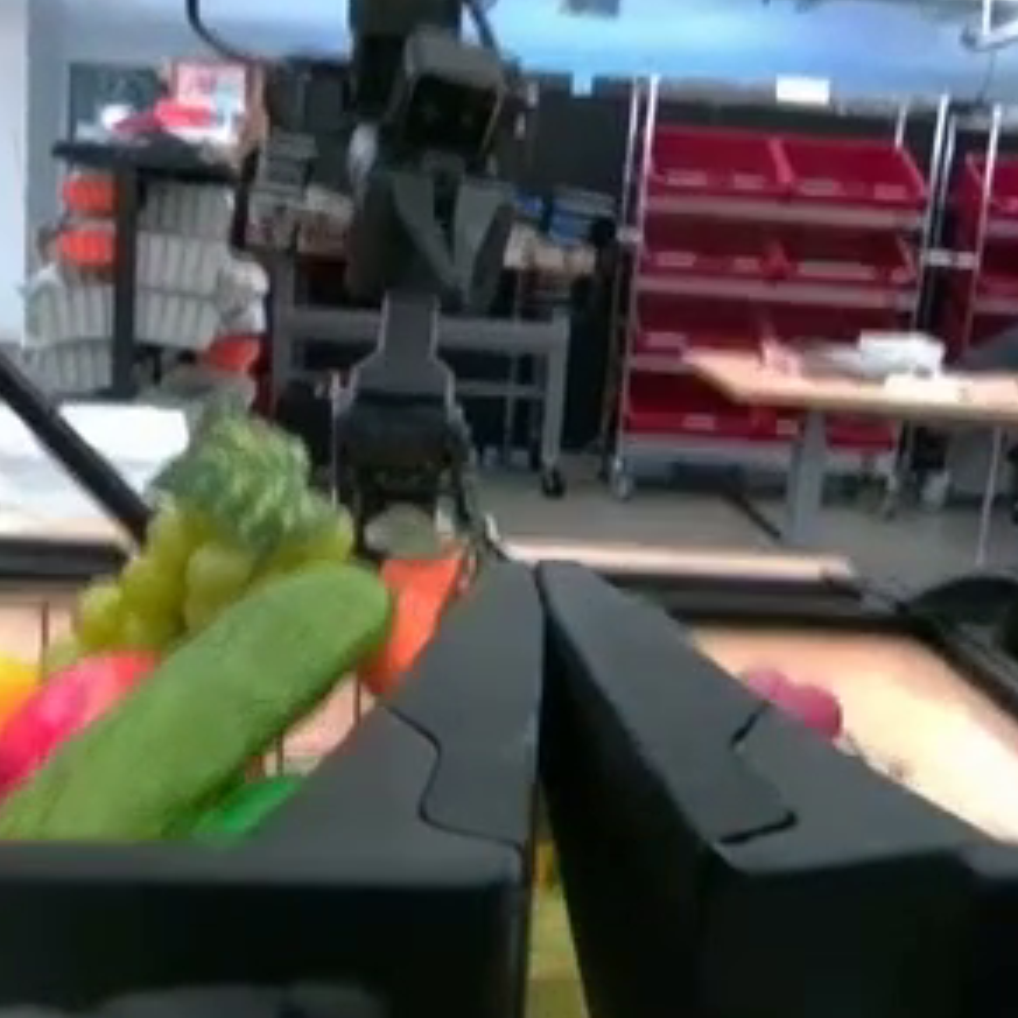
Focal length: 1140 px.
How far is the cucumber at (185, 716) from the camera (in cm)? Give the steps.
Real span ≈ 3.2 cm
Endpoints: (147, 675), (240, 775)
Apparent span = √((240 − 147)² + (775 − 675)²) = 137 px
Depth = focal length × real span / apparent span = 1140 × 3.2 / 137 = 26.6 cm
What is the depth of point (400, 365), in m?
0.746
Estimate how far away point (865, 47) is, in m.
5.290
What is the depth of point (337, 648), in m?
0.292
